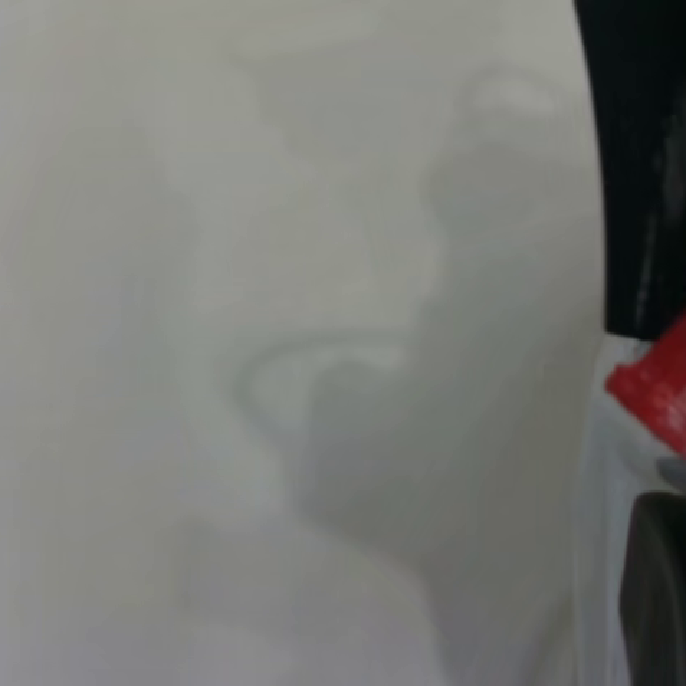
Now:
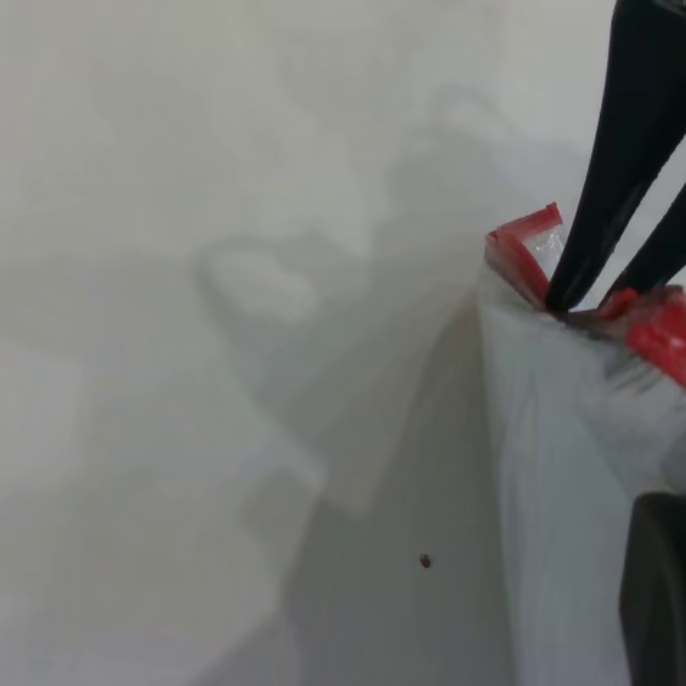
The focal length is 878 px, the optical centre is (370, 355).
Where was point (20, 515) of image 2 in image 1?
[208, 664]
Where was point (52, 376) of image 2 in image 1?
[200, 517]
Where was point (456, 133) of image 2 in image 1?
[522, 120]
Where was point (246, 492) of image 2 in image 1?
[414, 574]
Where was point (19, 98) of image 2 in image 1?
[100, 262]
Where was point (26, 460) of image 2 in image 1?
[199, 608]
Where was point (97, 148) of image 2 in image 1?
[180, 281]
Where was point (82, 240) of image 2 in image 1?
[191, 375]
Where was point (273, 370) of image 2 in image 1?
[405, 439]
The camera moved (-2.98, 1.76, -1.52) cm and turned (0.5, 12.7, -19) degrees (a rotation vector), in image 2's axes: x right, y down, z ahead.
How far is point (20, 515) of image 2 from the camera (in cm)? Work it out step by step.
Match in image 1: (208, 664)
Lens distortion: small
With the camera's turn undone = (208, 664) rotated by (-0.5, -12.7, 19) degrees = (-108, 589)
Parallax in x = -108 - 20 = -128 px
Pixels from centre = -108 - 370 = -478 px
Depth = (focal length · move right - pixels from centre · move ahead) / parallax = (878 · (-2.98) - (-478) · (-1.52)) / (-128) = (-2616.44 - 726.56) / (-128) = -3343 / (-128) = 26.1 cm
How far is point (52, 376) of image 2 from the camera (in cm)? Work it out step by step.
Match in image 1: (200, 517)
Lens distortion: small
With the camera's turn undone = (200, 517) rotated by (-0.5, -12.7, 19) degrees = (-62, 435)
Parallax in x = -62 - 52 = -114 px
Pixels from centre = -62 - 370 = -432 px
Depth = (focal length · move right - pixels from centre · move ahead) / parallax = (878 · (-2.98) - (-432) · (-1.52)) / (-114) = (-2616.44 - 656.64) / (-114) = -3273.08 / (-114) = 28.7 cm
